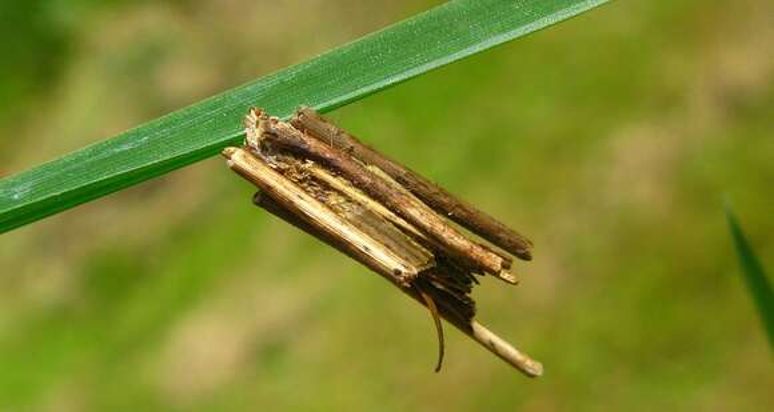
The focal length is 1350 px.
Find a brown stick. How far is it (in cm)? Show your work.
Pixel: (443, 312)
Edge pixels: (256, 195), (539, 374)
Apparent size = √((539 - 256)² + (374 - 195)²) = 335 px
Physical size ≈ 1.1 cm
Distance = focal length × physical size / apparent size = 1350 × 1.1 / 335 = 4.4 cm
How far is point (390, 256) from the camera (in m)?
0.041
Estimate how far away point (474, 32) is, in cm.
4.2
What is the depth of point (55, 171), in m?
0.041
